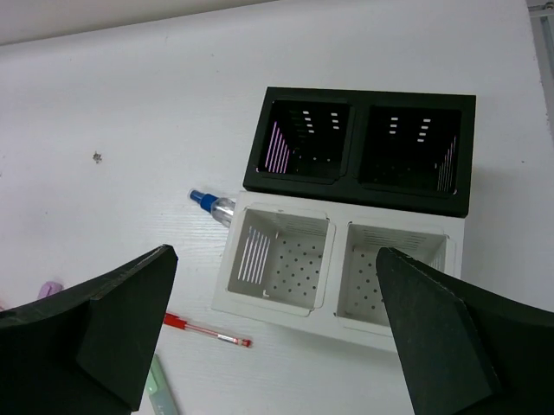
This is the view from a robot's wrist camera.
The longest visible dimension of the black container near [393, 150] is 18.4 cm.
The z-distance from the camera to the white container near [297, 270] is 37.9 cm.
